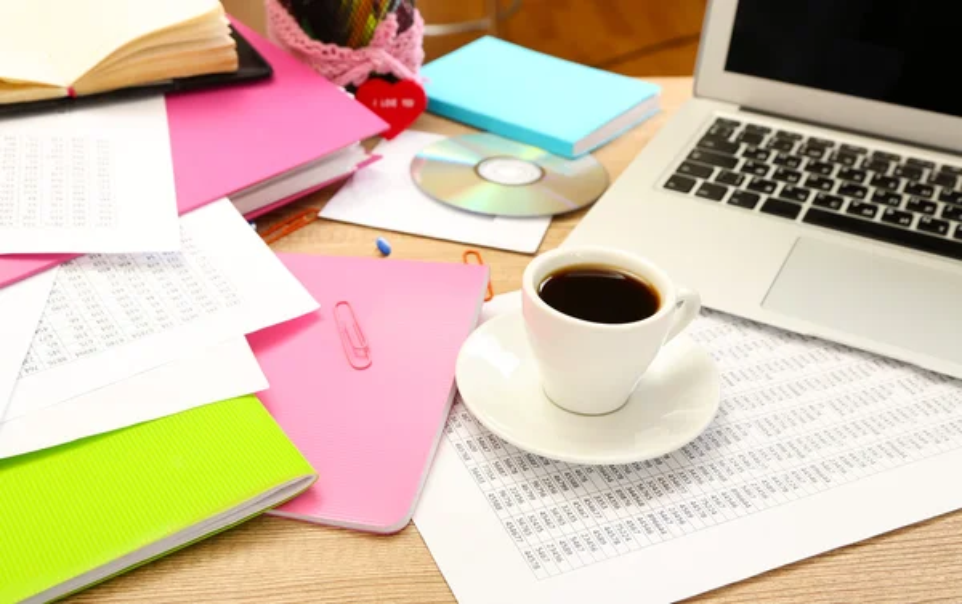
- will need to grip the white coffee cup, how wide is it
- 3 in
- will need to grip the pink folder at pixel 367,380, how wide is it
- 5 in
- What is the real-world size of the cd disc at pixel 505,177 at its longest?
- 5 in
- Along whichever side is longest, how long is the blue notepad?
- 7 in
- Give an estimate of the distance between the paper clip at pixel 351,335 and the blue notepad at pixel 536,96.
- 12 in
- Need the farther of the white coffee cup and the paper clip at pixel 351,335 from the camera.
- the paper clip
